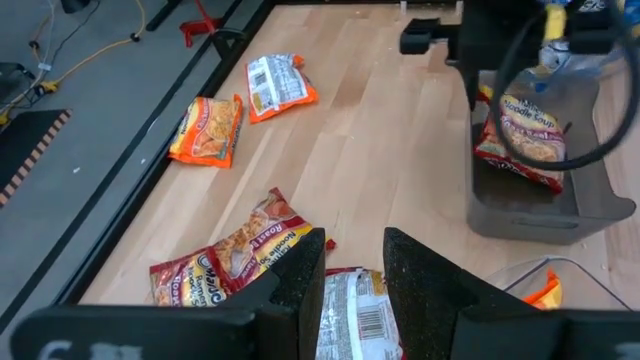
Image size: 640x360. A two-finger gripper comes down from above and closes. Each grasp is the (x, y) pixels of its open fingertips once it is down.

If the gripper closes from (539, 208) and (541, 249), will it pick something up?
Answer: Yes

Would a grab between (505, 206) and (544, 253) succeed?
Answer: Yes

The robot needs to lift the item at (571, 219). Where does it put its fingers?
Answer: [[528, 247], [535, 210]]

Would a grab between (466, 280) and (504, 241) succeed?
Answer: No

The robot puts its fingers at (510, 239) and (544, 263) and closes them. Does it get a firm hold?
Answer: No

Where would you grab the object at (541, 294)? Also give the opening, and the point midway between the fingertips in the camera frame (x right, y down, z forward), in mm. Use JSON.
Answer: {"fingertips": [[520, 281], [565, 312]], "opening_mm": 39, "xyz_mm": [193, 100, 282]}

